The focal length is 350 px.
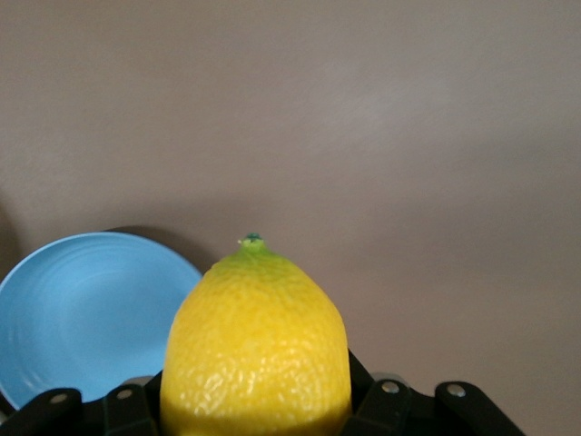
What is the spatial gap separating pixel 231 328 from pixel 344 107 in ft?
0.867

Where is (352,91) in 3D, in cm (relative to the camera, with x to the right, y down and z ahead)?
(5.4, -11.5, 31.4)

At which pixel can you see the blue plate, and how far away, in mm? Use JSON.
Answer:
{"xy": [86, 313], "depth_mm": 308}

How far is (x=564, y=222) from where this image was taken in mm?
356

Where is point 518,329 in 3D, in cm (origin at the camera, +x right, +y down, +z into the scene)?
(24.0, 11.7, 36.9)

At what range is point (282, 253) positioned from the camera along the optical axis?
330 mm

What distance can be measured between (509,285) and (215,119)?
33.5cm

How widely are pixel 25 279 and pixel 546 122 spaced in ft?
1.610

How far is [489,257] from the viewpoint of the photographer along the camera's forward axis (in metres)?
0.353

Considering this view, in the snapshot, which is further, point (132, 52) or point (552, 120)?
point (552, 120)

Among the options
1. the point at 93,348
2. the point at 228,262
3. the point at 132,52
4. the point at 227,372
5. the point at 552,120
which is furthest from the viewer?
the point at 552,120

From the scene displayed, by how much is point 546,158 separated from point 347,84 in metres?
0.213

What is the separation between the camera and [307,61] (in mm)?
306

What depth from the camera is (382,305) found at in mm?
348

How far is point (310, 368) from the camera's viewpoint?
93 mm

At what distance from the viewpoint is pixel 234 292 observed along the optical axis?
0.101 m

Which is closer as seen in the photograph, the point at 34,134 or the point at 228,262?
the point at 228,262

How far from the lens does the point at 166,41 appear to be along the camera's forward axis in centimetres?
29.2
